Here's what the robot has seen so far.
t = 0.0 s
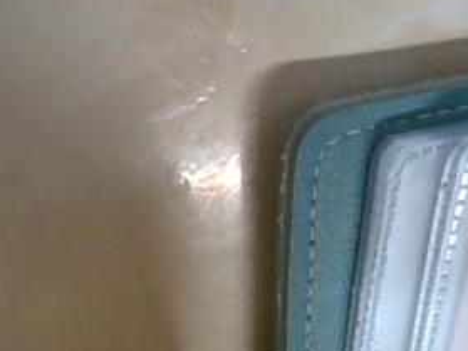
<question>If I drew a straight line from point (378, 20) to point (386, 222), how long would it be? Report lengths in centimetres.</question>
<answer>around 2.4cm</answer>
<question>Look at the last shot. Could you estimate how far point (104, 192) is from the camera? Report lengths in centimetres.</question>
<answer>around 7.3cm</answer>
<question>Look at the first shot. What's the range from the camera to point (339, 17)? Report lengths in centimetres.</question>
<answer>around 7.6cm</answer>
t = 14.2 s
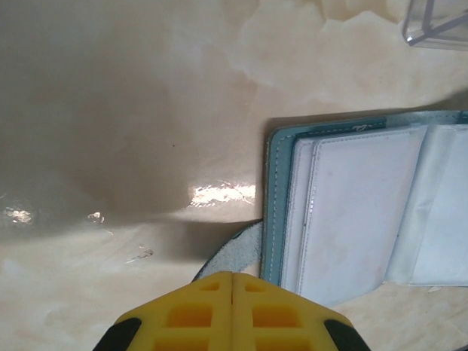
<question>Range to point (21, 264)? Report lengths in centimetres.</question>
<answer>around 9.8cm</answer>
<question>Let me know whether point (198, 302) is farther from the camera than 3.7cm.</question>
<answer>yes</answer>
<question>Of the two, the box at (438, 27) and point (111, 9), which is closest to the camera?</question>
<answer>point (111, 9)</answer>
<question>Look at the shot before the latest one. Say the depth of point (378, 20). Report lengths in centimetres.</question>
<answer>around 7.9cm</answer>
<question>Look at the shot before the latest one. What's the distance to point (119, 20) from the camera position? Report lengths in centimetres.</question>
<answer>around 6.6cm</answer>
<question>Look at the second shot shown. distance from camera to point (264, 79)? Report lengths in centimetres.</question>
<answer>around 10.6cm</answer>
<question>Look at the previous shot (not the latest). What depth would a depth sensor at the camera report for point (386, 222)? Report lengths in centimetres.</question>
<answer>around 8.2cm</answer>
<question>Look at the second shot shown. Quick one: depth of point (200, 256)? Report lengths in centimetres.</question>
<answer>around 12.5cm</answer>
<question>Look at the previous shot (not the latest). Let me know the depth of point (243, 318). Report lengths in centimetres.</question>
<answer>around 9.0cm</answer>
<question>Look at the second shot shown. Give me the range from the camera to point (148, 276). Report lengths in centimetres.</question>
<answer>around 12.0cm</answer>
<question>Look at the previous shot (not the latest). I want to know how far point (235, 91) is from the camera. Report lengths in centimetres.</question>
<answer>around 7.5cm</answer>
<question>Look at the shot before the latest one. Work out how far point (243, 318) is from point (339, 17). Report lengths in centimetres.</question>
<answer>around 4.1cm</answer>
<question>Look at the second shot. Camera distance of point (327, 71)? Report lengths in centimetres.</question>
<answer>around 11.4cm</answer>
